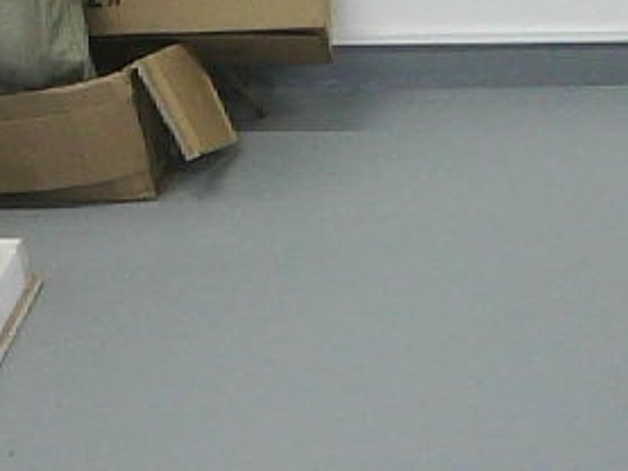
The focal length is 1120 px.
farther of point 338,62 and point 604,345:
Point 338,62.
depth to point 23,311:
6.1 ft.
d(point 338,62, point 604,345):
3.7 ft.
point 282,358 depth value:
5.6 ft.
